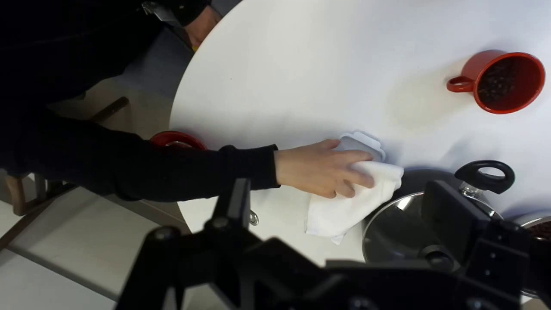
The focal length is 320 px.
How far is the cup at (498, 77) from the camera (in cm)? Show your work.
Real size ≈ 11.5 cm
Edge pixels: (468, 60), (535, 98)
Apparent size = √((535 − 468)² + (98 − 60)²) = 77 px
Distance = focal length × real size / apparent size = 320 × 11.5 / 77 = 47.8 cm
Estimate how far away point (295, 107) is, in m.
0.646
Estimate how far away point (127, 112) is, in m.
1.674
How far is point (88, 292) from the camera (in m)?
1.359
